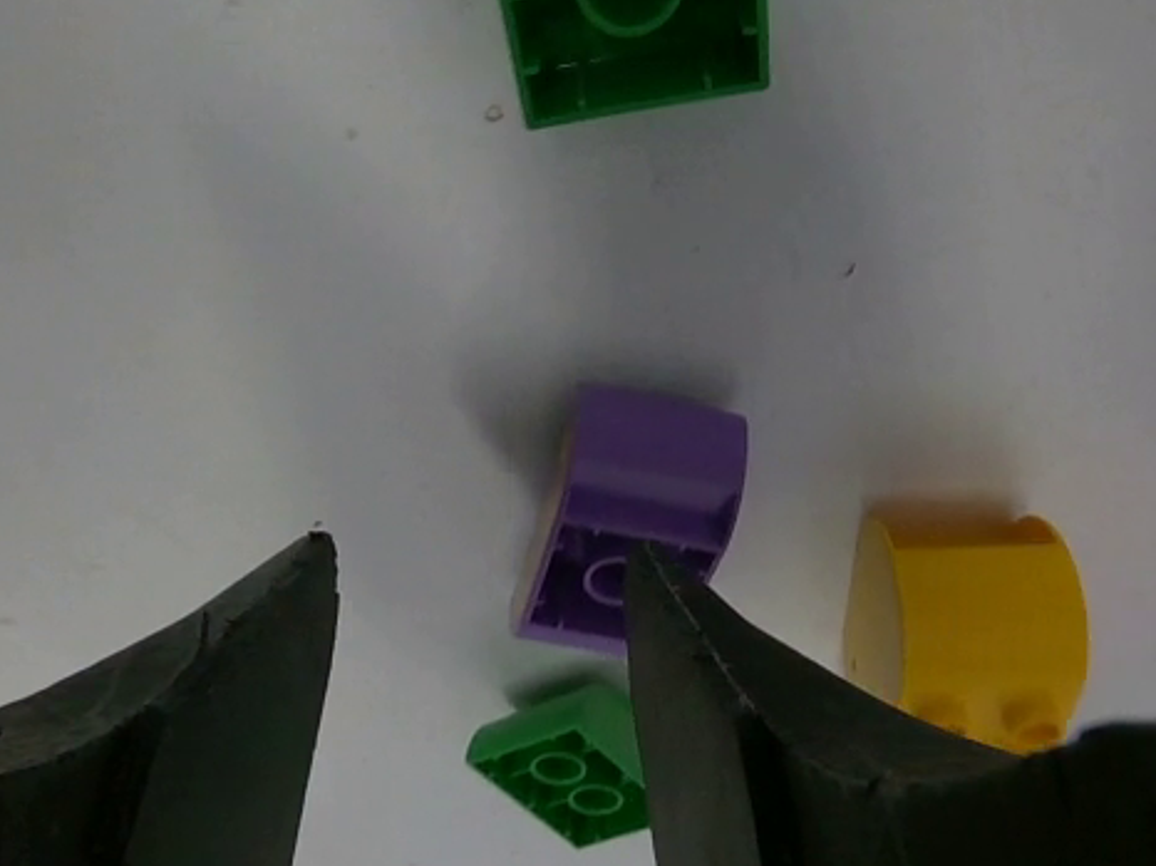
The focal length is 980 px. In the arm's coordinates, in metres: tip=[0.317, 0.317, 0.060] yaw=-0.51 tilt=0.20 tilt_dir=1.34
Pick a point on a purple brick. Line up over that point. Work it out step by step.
Purple brick: pixel (653, 465)
Going straight down, the gripper lands at: (497, 393)
Gap right in the image ≈ 0.028 m
Gap up in the image ≈ -0.004 m
Image right, in the arm's axes = (cos(yaw), sin(yaw)) = (cos(-0.51), sin(-0.51)) = (0.873, -0.488)
Image up, in the arm's axes = (-sin(yaw), cos(yaw)) = (0.488, 0.873)
Move = gap right × image right + gap up × image up = 0.028 × (0.873, -0.488) + (-0.004) × (0.488, 0.873) = (0.022, -0.017) m
Goal = tip + move = (0.317, 0.317) + (0.022, -0.017) = (0.339, 0.300) m
Distance to move = √(0.022² + (-0.017)²) = 0.028 m
Lined up before moving (within 0.02 m)? 0.028 ≥ 0.02, so no
